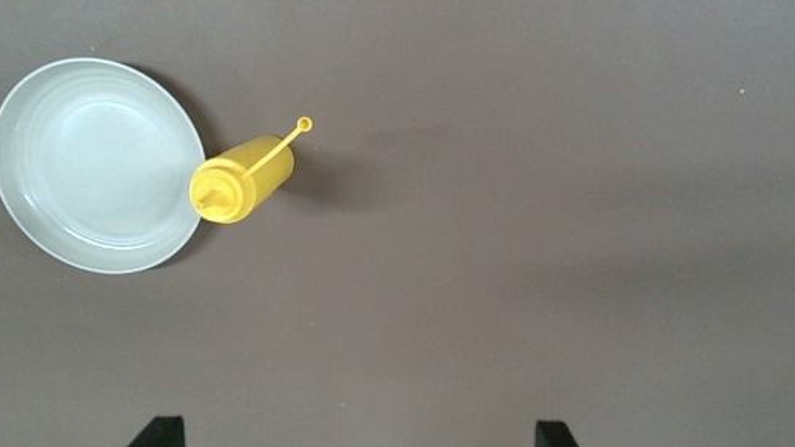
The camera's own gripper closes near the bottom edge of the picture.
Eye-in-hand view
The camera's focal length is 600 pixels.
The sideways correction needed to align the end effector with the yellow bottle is 0.11 m to the left.
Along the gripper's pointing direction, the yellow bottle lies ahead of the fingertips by 0.26 m.
